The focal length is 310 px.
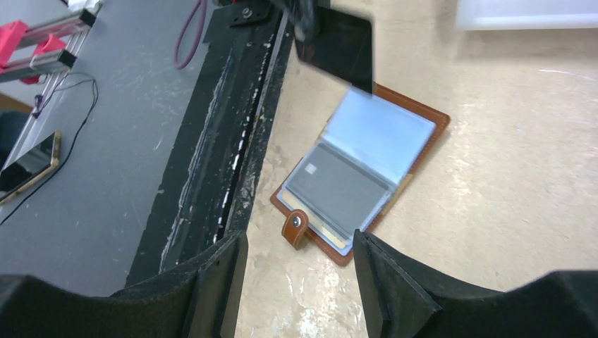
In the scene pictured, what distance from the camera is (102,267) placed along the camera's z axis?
15.15 inches

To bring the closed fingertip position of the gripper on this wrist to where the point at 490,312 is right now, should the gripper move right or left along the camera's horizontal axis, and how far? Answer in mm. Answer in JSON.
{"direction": "right", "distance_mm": 30}

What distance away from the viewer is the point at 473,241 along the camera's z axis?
230 millimetres

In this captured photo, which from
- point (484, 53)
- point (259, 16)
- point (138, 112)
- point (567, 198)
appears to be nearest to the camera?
point (567, 198)

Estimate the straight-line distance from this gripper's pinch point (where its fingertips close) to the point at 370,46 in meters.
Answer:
0.125

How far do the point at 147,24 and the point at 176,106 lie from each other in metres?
0.248

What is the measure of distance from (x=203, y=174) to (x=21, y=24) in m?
0.816

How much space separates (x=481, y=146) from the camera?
25.1cm

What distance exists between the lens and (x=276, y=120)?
1.174 ft

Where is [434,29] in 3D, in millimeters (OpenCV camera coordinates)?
(132, -146, 308)

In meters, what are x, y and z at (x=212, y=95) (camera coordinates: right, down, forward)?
(-0.123, -0.104, 0.410)

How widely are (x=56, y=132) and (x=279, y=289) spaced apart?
1.717ft

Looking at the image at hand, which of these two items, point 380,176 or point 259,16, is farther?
point 259,16

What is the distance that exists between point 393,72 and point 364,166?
110mm

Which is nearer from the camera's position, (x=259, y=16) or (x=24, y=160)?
(x=259, y=16)

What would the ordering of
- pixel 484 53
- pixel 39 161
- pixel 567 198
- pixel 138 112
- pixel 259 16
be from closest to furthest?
pixel 567 198 < pixel 484 53 < pixel 259 16 < pixel 138 112 < pixel 39 161

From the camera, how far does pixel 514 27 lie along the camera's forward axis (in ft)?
0.793

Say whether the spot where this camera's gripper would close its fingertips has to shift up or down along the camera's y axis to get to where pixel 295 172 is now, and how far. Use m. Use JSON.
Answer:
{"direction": "up", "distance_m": 0.027}

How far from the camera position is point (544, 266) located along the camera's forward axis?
0.678ft

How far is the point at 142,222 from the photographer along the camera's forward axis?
382 mm

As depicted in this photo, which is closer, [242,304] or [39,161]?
[242,304]

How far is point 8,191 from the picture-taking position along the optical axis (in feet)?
1.765

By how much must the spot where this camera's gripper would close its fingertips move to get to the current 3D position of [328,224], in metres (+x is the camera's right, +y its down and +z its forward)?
(0.024, 0.020, 0.124)

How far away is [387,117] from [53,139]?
578mm

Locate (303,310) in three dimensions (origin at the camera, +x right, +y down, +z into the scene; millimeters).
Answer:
(-1, 120, 267)

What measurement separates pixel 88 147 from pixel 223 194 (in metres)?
0.312

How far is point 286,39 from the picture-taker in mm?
397
